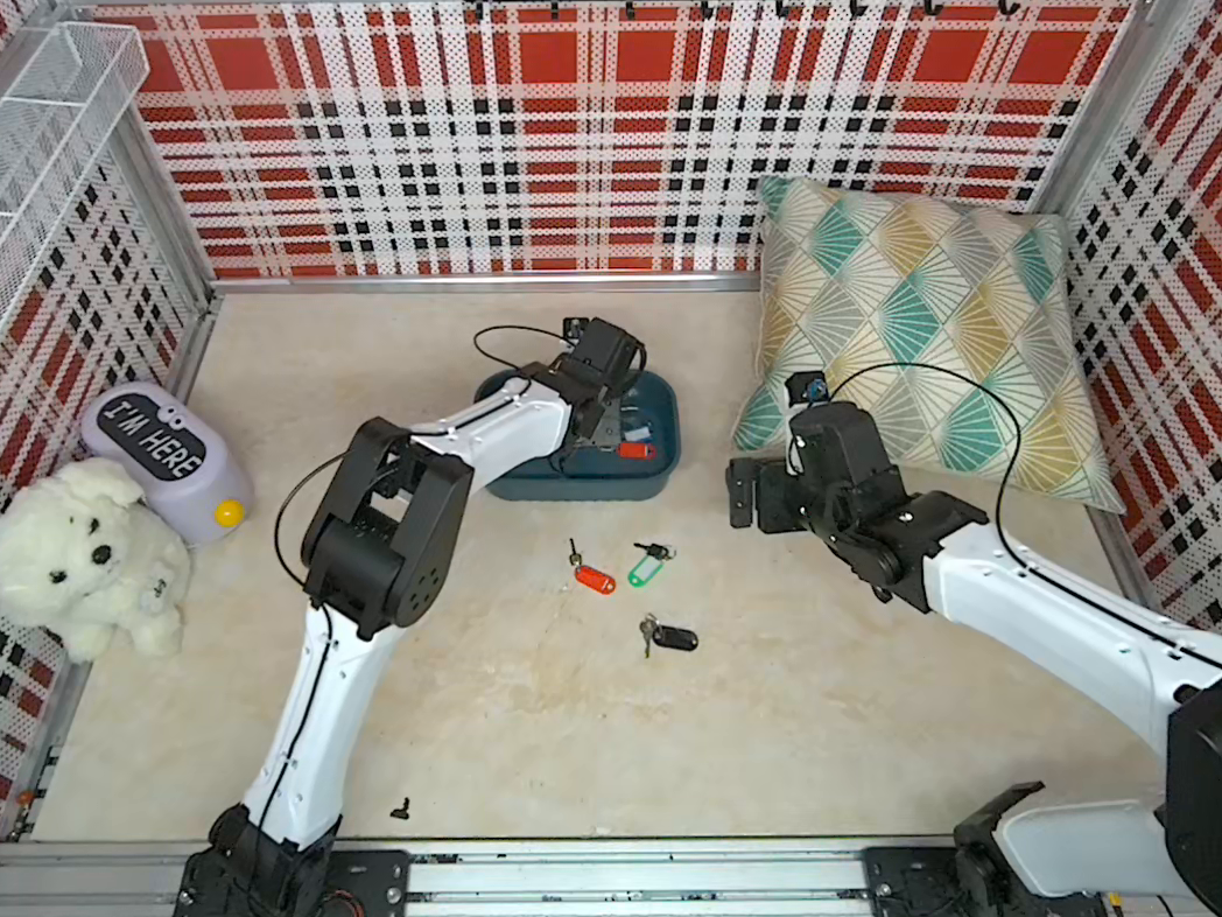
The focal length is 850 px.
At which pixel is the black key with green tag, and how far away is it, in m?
(646, 568), 0.957 m
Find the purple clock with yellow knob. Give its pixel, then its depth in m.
(177, 463), 0.922 m
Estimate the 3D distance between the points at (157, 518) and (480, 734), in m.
0.417
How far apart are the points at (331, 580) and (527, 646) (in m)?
0.346
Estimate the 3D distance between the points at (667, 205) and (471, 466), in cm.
68.7
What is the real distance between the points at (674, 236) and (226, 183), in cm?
63.0
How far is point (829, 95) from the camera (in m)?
1.062
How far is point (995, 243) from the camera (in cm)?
104.1
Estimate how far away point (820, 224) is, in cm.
108.3
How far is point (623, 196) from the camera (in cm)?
120.0
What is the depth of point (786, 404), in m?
0.792
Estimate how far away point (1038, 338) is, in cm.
98.3
